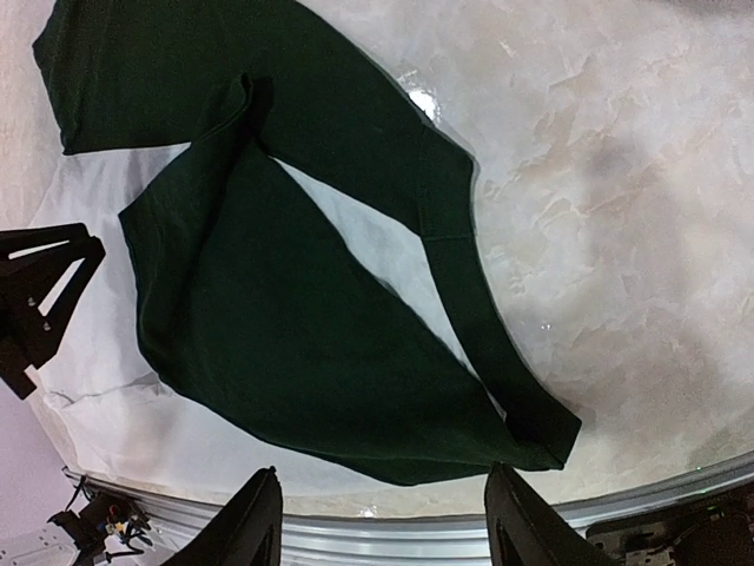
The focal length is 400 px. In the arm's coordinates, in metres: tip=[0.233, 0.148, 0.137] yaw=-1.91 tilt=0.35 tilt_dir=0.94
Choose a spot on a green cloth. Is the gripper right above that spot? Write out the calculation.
Green cloth: at (265, 324)
Spot straight below the gripper: (461, 305)
Error right in the picture: about -0.121 m
Error up in the picture: about -0.025 m
Picture right, in the arm's axes = (cos(yaw), sin(yaw)) = (cos(-1.91), sin(-1.91)) = (-0.333, -0.943)
Picture up, in the arm's axes = (-sin(yaw), cos(yaw)) = (0.943, -0.333)
Move = error right * picture right + error up * picture up = -0.121 * (-0.333, -0.943) + (-0.025) * (0.943, -0.333) = (0.017, 0.122) m
Goal = tip + move = (0.233, 0.148) + (0.017, 0.122) = (0.250, 0.270) m
Length of the move = sqrt(0.017^2 + 0.122^2) = 0.123 m
Lined up (within 0.02 m)? 0.123 >= 0.02, so no
